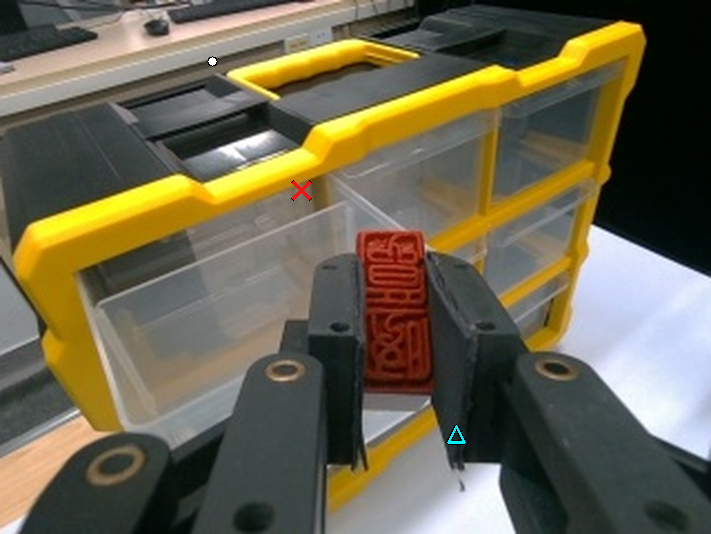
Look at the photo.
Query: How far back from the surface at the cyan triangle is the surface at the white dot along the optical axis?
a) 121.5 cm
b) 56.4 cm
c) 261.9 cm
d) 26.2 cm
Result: a
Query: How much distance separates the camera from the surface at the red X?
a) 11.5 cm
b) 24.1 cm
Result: b
